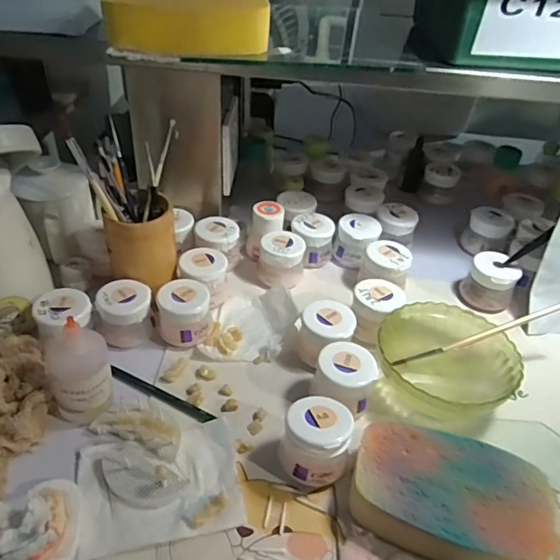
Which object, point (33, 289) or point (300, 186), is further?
point (300, 186)

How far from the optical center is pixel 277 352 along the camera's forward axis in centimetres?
47.6

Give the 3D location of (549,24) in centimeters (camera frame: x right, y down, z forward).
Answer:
(22.3, -21.1, 43.7)

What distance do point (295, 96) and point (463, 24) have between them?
1.438 feet

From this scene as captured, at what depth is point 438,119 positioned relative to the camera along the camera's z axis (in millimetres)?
1007

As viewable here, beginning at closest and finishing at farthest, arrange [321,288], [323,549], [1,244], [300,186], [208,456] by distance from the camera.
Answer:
[323,549] < [208,456] < [1,244] < [321,288] < [300,186]

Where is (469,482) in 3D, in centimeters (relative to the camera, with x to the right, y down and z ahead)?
(13.8, 14.8, 36.1)

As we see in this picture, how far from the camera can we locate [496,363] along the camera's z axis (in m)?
0.461

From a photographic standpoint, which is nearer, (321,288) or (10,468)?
(10,468)

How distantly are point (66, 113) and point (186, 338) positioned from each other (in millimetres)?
575

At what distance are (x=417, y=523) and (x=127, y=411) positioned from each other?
0.236 meters

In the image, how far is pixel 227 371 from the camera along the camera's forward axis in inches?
18.33

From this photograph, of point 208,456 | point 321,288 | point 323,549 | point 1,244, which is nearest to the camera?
point 323,549

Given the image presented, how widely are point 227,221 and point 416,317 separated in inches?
9.40

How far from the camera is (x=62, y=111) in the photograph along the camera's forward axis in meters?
0.845

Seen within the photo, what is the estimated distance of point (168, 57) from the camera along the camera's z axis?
414 millimetres

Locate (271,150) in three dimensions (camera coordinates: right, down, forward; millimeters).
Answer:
(-14, -205, 806)

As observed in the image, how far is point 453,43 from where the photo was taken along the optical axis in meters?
0.450

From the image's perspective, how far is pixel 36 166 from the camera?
0.543 metres

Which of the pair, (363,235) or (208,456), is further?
(363,235)

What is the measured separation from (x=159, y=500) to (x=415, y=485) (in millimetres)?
187

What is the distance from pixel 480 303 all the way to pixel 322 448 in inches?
11.92

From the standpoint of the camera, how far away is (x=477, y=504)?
34.9 cm
